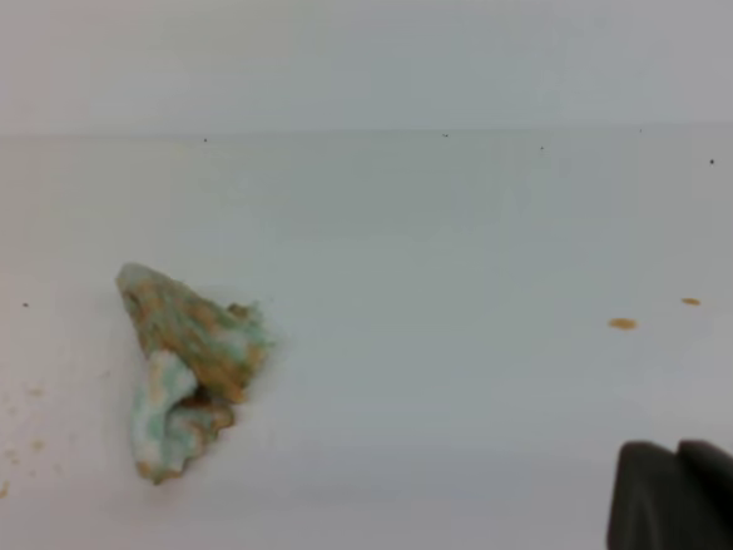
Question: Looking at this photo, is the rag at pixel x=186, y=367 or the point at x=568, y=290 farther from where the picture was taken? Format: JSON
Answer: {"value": "point at x=568, y=290"}

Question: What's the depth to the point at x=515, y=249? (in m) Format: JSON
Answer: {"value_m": 0.477}

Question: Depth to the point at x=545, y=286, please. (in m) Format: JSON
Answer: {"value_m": 0.448}

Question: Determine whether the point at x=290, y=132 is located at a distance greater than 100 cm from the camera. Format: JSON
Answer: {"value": false}

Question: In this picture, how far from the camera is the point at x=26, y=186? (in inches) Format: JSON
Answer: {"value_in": 20.0}

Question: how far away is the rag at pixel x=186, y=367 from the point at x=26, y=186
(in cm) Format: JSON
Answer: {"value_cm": 24.3}

